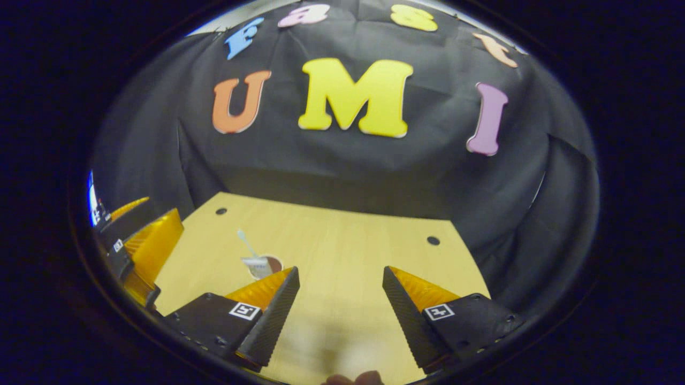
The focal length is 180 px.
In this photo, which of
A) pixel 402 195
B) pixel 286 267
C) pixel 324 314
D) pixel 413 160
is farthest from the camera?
pixel 402 195

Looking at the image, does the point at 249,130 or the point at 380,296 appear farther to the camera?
the point at 249,130

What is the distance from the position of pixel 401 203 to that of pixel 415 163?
6.77 inches

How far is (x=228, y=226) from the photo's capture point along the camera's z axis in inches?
21.06

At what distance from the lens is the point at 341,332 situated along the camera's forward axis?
10.97 inches

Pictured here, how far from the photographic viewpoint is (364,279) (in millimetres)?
410

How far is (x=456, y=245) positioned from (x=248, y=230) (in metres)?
0.73

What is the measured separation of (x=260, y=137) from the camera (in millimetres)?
532

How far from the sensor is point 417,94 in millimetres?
386

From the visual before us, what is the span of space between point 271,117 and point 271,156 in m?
0.16

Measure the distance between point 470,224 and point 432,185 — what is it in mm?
315

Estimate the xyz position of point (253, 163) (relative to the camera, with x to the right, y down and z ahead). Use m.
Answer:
(-0.332, -0.197, 0.594)

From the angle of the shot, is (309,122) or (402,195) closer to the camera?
(309,122)

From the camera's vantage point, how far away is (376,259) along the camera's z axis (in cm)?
47.1

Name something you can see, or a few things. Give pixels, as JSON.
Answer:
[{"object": "cup", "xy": [266, 266]}]

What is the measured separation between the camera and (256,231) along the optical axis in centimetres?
53.4

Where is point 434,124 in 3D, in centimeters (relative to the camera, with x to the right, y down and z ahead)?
(29.1, -29.6, 43.0)

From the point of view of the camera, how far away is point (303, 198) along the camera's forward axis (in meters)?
0.66
